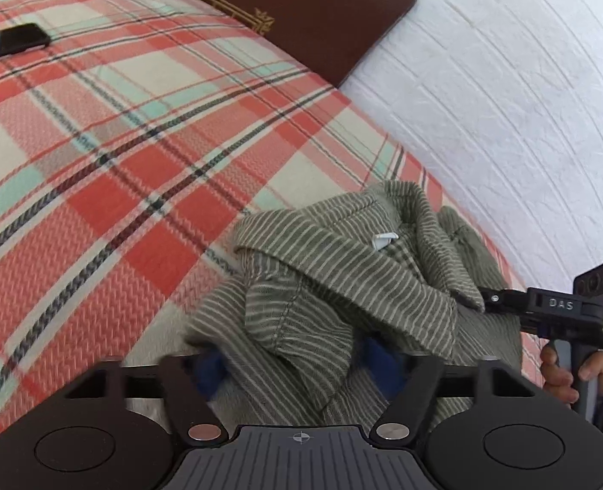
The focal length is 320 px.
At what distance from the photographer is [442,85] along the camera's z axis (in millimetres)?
474

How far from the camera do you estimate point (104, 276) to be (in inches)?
5.43

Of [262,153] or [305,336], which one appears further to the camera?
[262,153]

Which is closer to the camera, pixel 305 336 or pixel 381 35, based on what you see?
pixel 305 336

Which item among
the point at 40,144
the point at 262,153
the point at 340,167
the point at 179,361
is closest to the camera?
the point at 179,361

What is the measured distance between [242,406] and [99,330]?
0.245ft

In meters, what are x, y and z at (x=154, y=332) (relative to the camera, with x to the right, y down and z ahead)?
(-0.072, 0.042, 0.140)

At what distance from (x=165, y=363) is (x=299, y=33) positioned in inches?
22.41

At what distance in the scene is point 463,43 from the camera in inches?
16.46

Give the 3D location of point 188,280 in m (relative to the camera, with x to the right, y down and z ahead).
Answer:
(-0.063, 0.020, 0.169)

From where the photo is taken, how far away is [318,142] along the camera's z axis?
352 mm

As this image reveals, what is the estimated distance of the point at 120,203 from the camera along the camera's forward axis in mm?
166

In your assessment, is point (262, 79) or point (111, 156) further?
point (262, 79)

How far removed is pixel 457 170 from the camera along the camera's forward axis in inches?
20.99

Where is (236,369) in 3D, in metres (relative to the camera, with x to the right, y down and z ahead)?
(-0.027, 0.052, 0.125)

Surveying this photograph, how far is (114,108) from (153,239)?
124mm

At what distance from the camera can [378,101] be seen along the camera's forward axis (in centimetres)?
52.7

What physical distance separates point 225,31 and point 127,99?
0.930 feet

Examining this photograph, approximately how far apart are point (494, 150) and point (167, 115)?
0.526m

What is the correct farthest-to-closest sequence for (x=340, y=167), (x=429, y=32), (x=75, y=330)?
(x=429, y=32), (x=340, y=167), (x=75, y=330)

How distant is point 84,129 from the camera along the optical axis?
0.570 ft

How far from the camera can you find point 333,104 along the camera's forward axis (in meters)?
0.447

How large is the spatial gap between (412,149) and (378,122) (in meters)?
0.080
